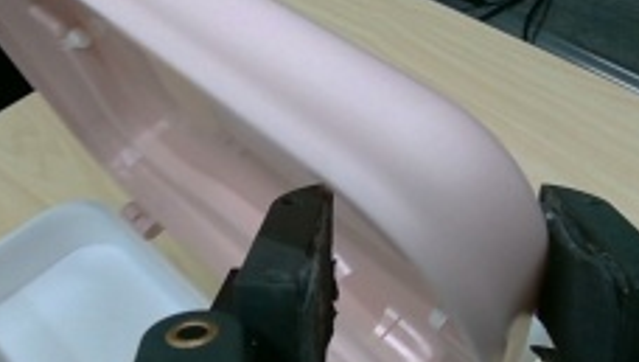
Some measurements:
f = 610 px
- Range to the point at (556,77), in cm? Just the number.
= 49
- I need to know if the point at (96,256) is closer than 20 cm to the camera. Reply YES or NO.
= NO
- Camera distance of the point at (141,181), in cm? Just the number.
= 28
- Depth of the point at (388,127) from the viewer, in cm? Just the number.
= 8
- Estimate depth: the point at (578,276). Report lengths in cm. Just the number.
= 8
